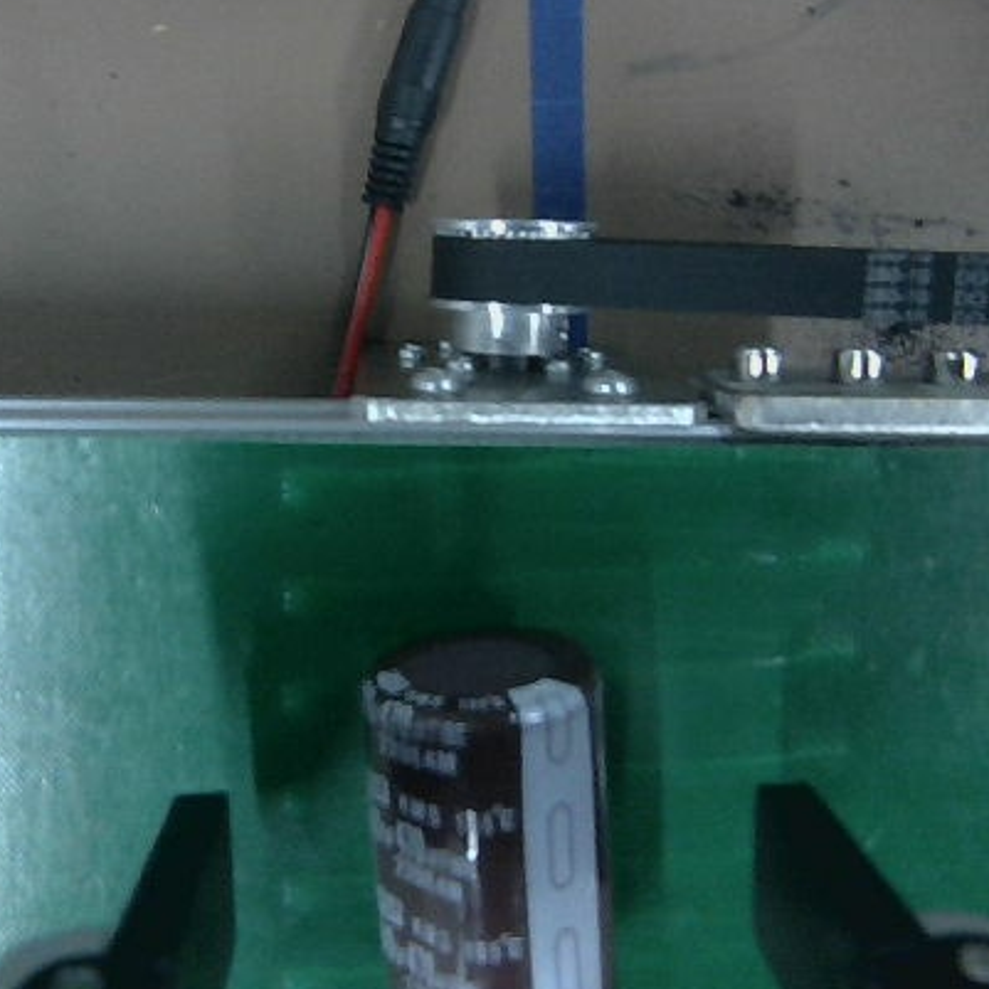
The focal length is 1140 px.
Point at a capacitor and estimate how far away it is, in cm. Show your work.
Position in the image: (487, 753)
Edges: (371, 826), (603, 816)
Size in pixels = sqrt((603 - 371)**2 + (826 - 816)**2) = 232 px
Physical size ~ 3.1 cm
Depth = focal length * physical size / size in pixels = 1140 * 3.1 / 232 = 15.2 cm
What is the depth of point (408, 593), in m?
0.161
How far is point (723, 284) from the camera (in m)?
0.168
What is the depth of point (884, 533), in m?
0.161
